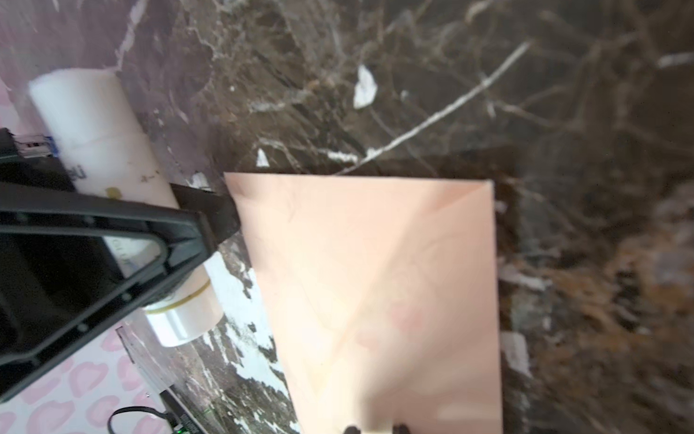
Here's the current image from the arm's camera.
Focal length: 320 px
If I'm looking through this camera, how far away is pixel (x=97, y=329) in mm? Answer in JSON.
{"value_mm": 110}
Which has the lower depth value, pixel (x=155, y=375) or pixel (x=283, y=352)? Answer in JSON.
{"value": "pixel (x=283, y=352)"}
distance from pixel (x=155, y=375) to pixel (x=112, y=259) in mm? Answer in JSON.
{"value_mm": 512}
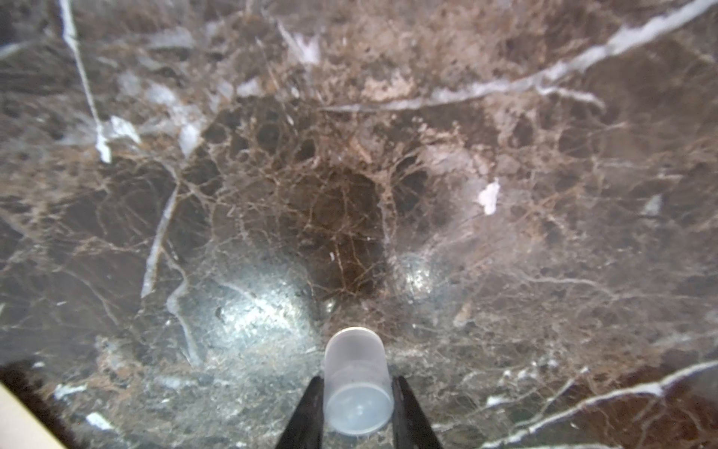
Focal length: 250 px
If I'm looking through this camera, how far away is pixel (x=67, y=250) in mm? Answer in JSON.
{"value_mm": 87}
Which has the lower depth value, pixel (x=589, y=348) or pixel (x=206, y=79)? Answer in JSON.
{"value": "pixel (x=206, y=79)"}
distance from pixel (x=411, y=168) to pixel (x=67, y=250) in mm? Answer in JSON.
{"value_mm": 123}
